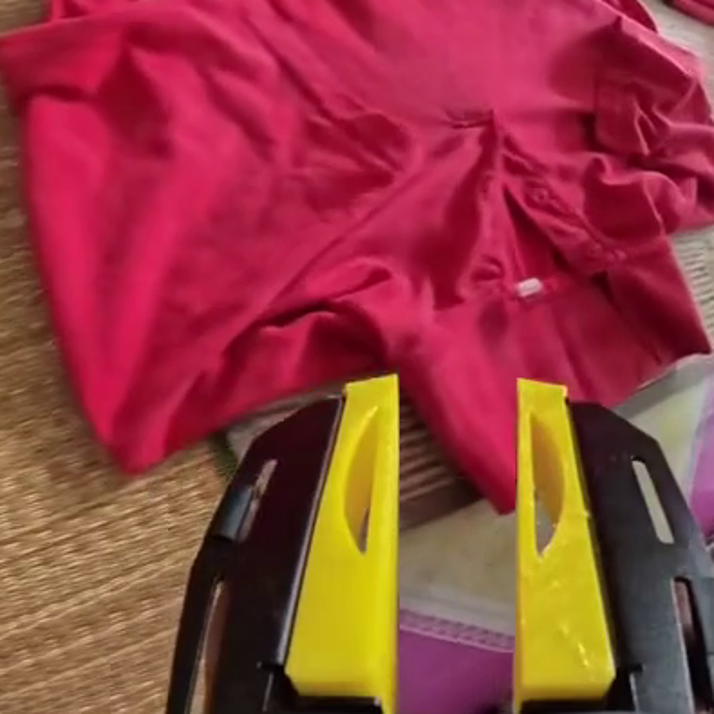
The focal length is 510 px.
1. How far is the surface at [707, 143] located from the surface at [584, 147]?
[1] 88mm [2] 161mm
[2]
2. how far between the surface at [326, 425] and the surface at [246, 31]
[1] 284mm [2] 145mm
[1]
3. Tell me the distance from the viewpoint to the surface at [326, 425].
[1] 52mm [2] 26mm [3] 13mm [4] 105mm
[4]
4. Relative to the camera, is the surface at [707, 143] farther off than the surface at [140, 441]?
[1] Yes [2] No
[1]
5. The surface at [246, 31] vs the surface at [602, 275]: is the first one farther from the camera?
[1] Yes [2] No
[2]
6. Using depth, how far is the surface at [602, 275] from the surface at [407, 47]?
[1] 115mm [2] 220mm [3] 421mm [4] 804mm
[2]
